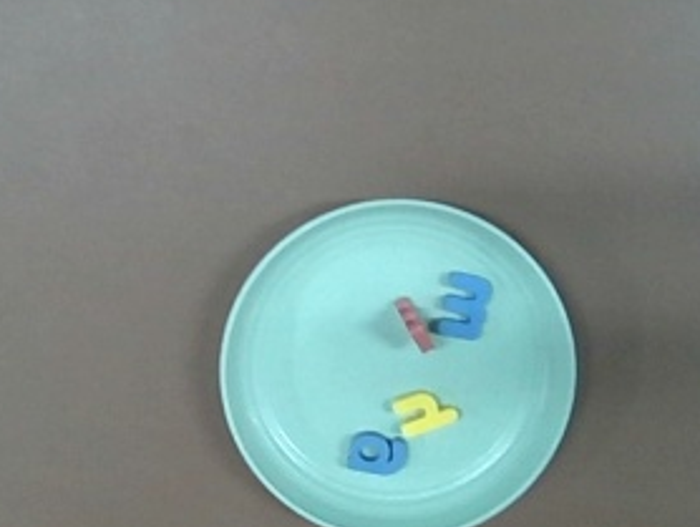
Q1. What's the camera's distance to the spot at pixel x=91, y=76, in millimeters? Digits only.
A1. 551

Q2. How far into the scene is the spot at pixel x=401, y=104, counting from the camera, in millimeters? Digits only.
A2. 558

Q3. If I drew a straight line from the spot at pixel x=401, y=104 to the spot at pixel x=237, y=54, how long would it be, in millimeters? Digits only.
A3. 97

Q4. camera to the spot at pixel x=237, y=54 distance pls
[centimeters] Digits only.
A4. 55.1

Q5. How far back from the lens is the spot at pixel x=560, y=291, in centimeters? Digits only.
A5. 57.7

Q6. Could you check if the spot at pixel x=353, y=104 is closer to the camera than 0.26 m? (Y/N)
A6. N

